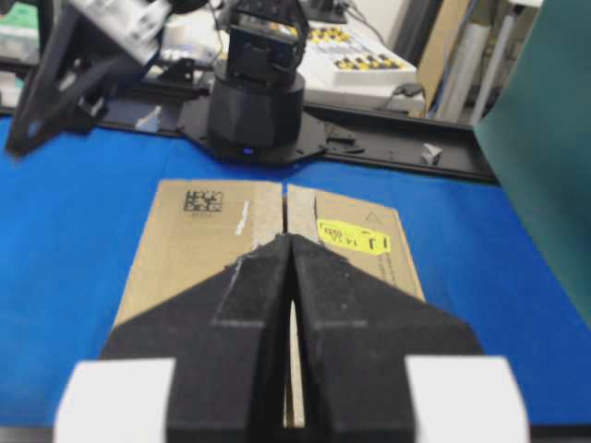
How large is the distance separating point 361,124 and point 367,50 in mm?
438

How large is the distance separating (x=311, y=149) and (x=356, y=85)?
0.437 meters

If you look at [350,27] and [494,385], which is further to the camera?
[350,27]

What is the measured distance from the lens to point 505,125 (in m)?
0.862

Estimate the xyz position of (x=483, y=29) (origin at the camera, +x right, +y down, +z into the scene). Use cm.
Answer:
(75.8, -78.9, 236.6)

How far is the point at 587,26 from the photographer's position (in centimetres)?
68.5

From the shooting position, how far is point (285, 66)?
733mm

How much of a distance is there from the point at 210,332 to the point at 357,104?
1.126 m

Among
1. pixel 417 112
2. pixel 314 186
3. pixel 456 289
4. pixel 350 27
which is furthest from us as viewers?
pixel 350 27

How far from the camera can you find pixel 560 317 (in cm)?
62.4

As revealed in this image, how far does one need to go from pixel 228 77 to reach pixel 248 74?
29 millimetres

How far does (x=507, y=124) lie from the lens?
0.856m

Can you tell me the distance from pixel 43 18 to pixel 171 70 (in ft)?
0.716

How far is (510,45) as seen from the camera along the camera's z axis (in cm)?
249.0

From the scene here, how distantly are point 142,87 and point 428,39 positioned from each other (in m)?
1.416

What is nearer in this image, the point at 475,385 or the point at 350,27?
the point at 475,385

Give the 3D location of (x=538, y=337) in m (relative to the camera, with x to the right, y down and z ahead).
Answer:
(0.244, 0.106, 0.590)

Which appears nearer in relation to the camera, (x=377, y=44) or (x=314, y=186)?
(x=314, y=186)

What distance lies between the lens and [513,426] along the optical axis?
78 mm

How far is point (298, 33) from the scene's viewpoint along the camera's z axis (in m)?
0.709

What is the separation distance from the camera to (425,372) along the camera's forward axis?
8.2 cm

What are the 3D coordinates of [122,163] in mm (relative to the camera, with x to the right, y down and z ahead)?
(-207, -81, 734)

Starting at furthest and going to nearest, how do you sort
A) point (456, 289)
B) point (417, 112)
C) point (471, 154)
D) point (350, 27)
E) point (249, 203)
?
1. point (350, 27)
2. point (417, 112)
3. point (471, 154)
4. point (456, 289)
5. point (249, 203)
